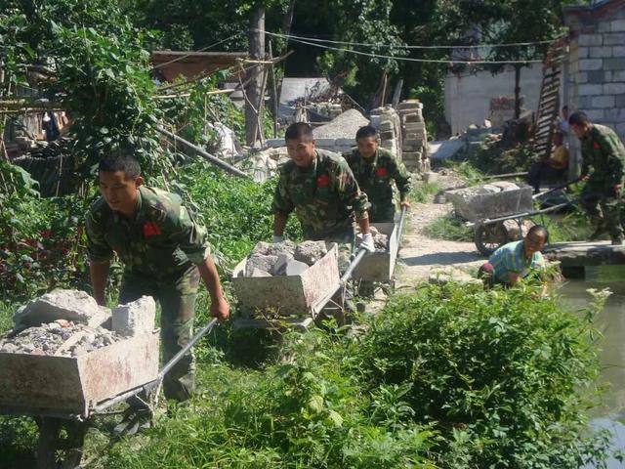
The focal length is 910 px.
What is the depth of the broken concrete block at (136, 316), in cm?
436.7
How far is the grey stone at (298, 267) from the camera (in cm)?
602.0
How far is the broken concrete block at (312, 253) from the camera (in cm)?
639.8
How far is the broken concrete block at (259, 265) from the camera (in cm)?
626.2
